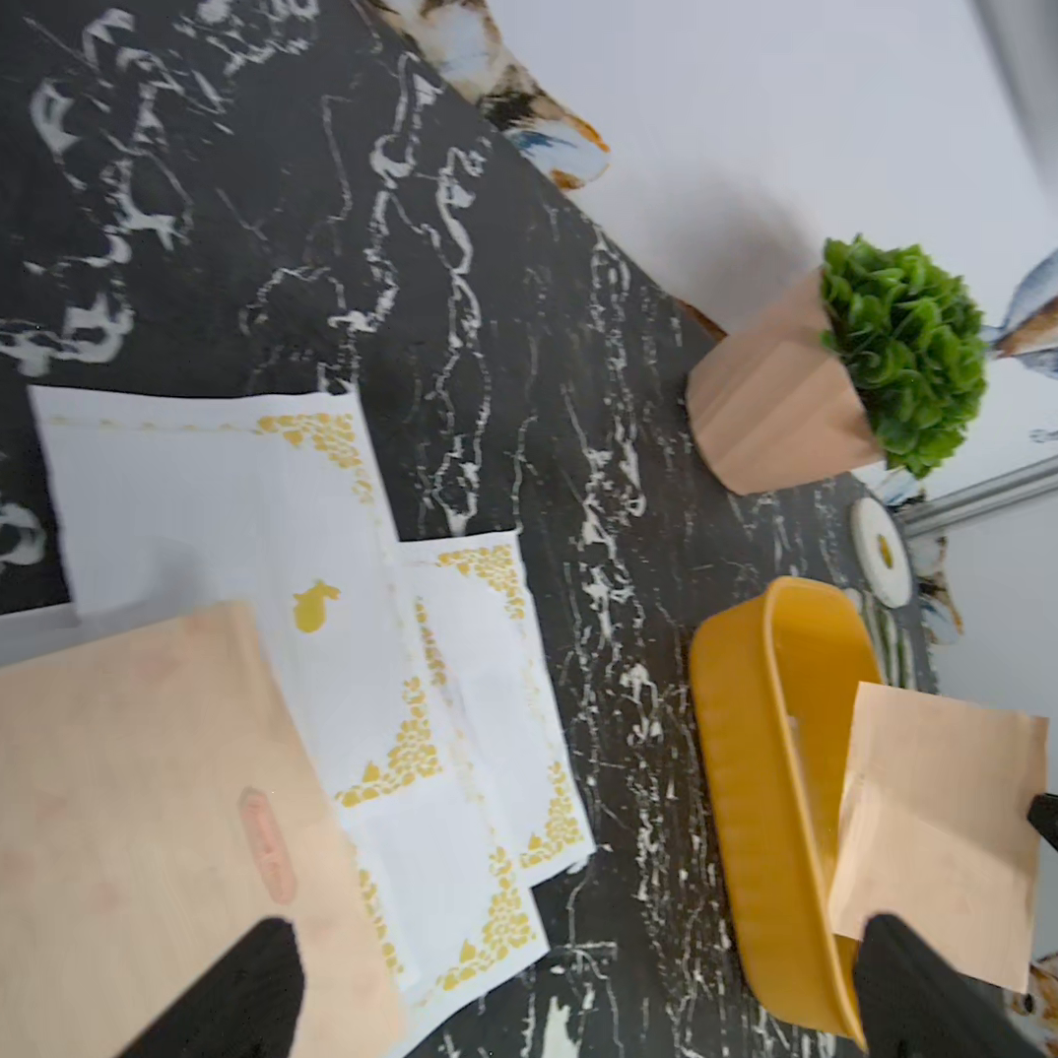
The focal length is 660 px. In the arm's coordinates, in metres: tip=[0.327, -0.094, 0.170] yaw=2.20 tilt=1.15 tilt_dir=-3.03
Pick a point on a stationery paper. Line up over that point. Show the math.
Stationery paper: pixel (461, 572)
Where the gripper would land: (194, 937)
Offset right in the picture ≈ 0.080 m
Offset up in the picture ≈ 0.134 m
Picture right, in the arm's axes = (cos(yaw), sin(yaw)) = (cos(2.20), sin(2.20)) = (-0.589, 0.808)
Picture up, in the arm's axes = (-sin(yaw), cos(yaw)) = (-0.808, -0.589)
Move = offset right * picture right + offset up * picture up = 0.080 * (-0.589, 0.808) + 0.134 * (-0.808, -0.589) = (-0.155, -0.014) m
Goal = tip + move = (0.327, -0.094) + (-0.155, -0.014) = (0.172, -0.108) m
Length of the move = sqrt((-0.155)^2 + (-0.014)^2) = 0.156 m
Lined up before moving (within 0.02 m)? 0.156 >= 0.02, so no
